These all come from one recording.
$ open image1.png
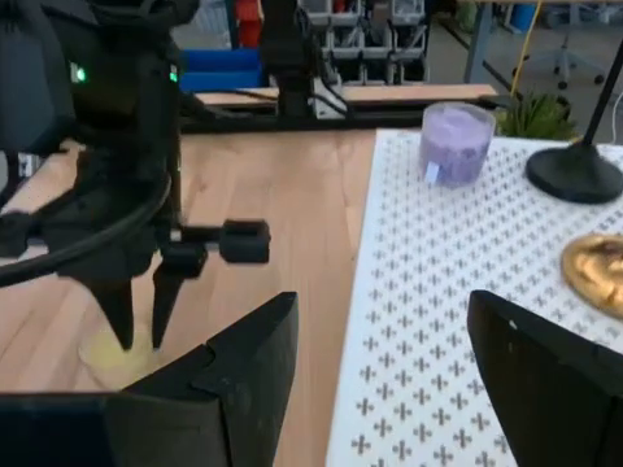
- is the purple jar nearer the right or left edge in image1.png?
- right
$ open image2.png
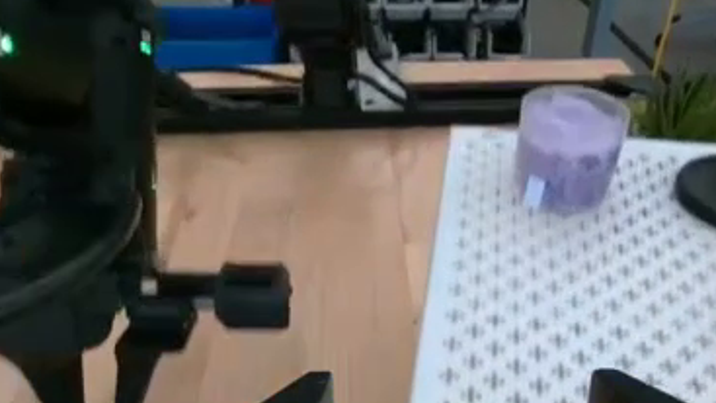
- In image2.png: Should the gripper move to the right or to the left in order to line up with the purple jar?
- right
